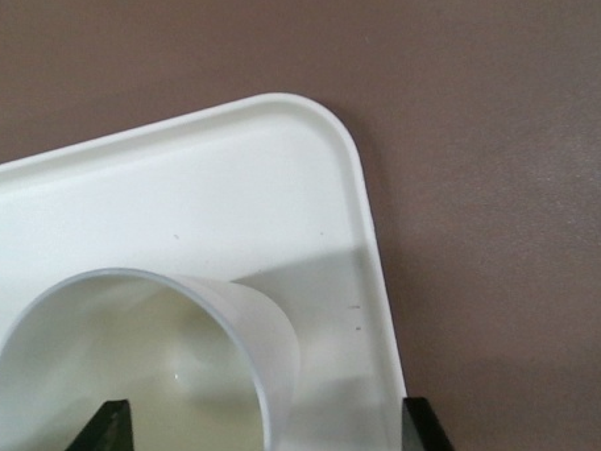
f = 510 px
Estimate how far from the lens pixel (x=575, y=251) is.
183 millimeters

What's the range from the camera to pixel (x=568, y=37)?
185 millimeters

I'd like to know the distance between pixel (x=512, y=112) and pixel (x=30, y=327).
175 millimeters

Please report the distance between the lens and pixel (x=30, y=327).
138 millimeters

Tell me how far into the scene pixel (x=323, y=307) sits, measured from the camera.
197 millimeters

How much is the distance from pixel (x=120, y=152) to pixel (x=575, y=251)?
182 millimeters

